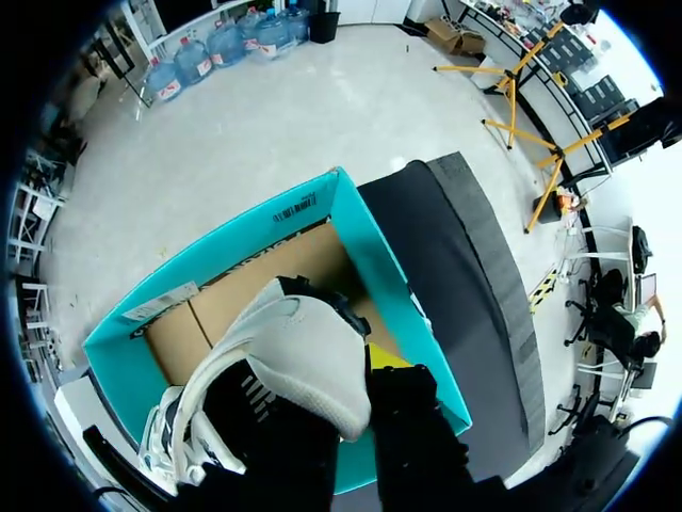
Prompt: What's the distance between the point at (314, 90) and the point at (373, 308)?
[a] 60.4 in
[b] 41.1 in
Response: a

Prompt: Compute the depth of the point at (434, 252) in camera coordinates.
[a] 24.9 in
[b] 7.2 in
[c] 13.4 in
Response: c

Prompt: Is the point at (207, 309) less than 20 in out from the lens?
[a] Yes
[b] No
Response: a

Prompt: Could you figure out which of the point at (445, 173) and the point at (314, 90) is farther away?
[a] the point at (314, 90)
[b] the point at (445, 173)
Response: a

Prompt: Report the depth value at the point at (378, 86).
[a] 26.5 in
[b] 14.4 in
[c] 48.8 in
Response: c

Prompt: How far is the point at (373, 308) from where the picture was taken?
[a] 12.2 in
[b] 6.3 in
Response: a

